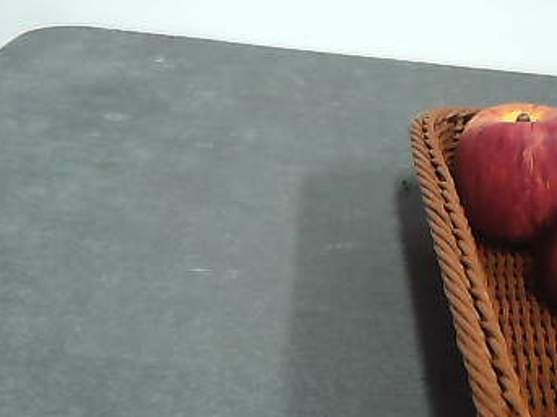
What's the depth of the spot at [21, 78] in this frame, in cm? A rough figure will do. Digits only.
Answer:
60
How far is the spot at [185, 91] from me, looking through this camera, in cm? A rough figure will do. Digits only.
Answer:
60
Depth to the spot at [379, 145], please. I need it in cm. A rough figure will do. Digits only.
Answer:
54
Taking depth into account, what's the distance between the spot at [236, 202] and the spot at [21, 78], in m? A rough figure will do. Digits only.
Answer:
0.26
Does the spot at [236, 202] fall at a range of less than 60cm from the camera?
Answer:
Yes
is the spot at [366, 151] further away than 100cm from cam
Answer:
No
